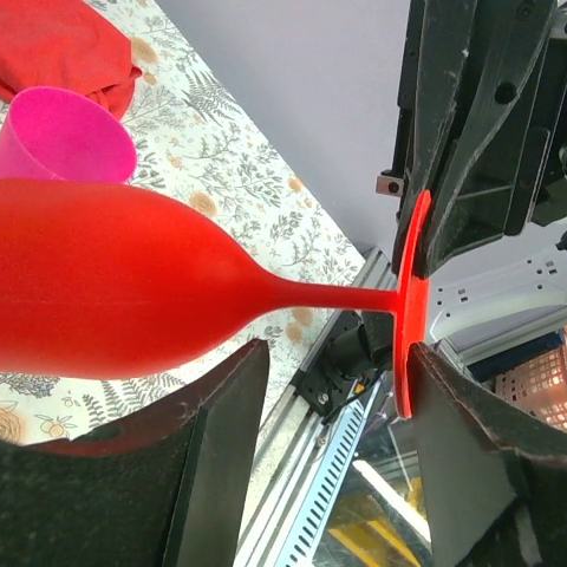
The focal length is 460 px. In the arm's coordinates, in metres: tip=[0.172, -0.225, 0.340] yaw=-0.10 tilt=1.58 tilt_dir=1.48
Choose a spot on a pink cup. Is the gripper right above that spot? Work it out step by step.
Pink cup: at (58, 135)
Where the gripper would land: (13, 529)
Offset right in the image ≈ -0.109 m, after correcting for the viewing angle (in raw pixels, the point is right of the landing spot)
Offset up in the image ≈ 0.234 m
Image right, in the arm's axes = (cos(yaw), sin(yaw)) = (cos(-0.10), sin(-0.10)) = (0.995, -0.100)
Image up, in the arm's axes = (-sin(yaw), cos(yaw)) = (0.100, 0.995)
Move = offset right * image right + offset up * image up = -0.109 * (0.995, -0.100) + 0.234 * (0.100, 0.995) = (-0.085, 0.244) m
New position = tip + move = (0.172, -0.225) + (-0.085, 0.244) = (0.087, 0.019) m
Length of the move = sqrt((-0.085)^2 + 0.244^2) = 0.258 m
Lined up (within 0.02 m)? 0.258 >= 0.02, so no
